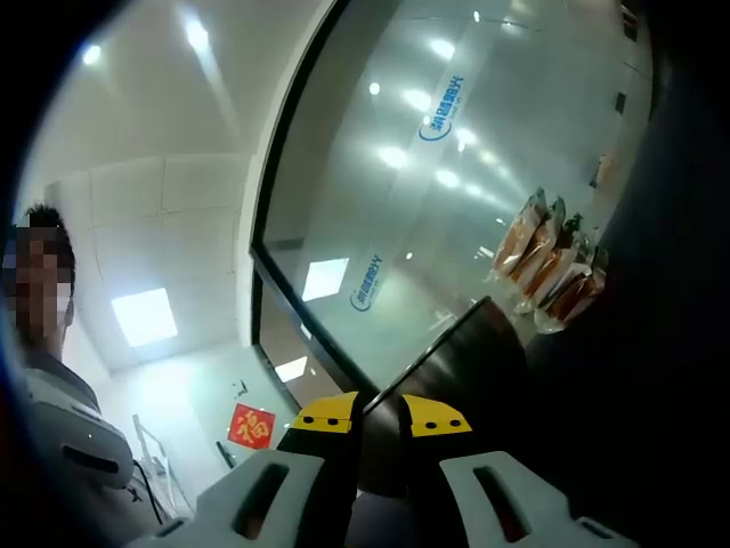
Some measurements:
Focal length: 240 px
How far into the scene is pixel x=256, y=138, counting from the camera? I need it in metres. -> About 1.305m.
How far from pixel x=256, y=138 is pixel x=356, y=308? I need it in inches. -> About 54.6in.
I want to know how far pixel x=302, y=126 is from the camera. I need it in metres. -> About 1.035m.
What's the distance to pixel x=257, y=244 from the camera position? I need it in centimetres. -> About 153.4cm.
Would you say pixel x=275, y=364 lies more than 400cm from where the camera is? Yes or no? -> No.
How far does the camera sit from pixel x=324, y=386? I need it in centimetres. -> About 136.6cm.
